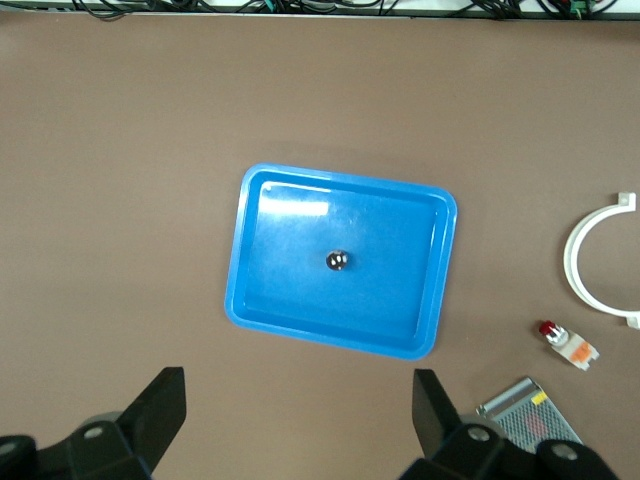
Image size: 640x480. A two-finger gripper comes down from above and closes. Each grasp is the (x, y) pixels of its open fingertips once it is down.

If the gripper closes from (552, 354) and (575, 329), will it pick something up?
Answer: Yes

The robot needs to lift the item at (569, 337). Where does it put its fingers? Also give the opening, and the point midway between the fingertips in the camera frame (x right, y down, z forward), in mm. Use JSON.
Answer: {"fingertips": [[550, 355], [575, 326]], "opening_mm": 58, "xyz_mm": [364, 148, 584]}

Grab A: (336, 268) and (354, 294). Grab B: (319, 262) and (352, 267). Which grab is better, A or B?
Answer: B

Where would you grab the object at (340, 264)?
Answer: [[326, 248], [347, 272]]

